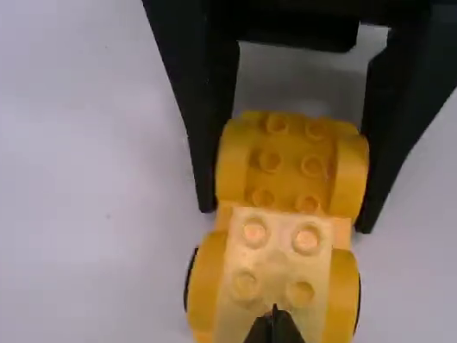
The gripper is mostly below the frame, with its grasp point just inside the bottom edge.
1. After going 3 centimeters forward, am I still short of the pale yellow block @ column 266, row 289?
No
